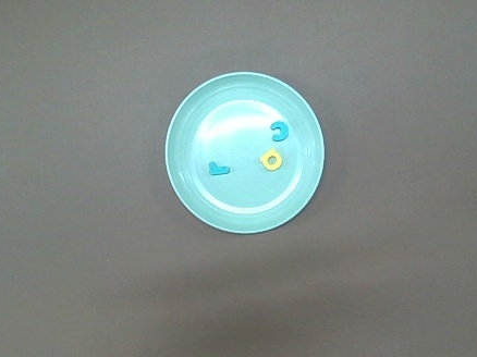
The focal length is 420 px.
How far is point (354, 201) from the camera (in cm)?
56.1
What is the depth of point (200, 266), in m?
0.569
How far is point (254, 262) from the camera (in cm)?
57.0
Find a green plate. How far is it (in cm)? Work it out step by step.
Location: (245, 139)
Opposite edges: (245, 72), (245, 233)
Apparent size = 233 − 72 = 161 px
Real size ≈ 19.9 cm
Distance from the camera = focal length × real size ÷ apparent size = 420 × 19.9 ÷ 161 = 51.9 cm
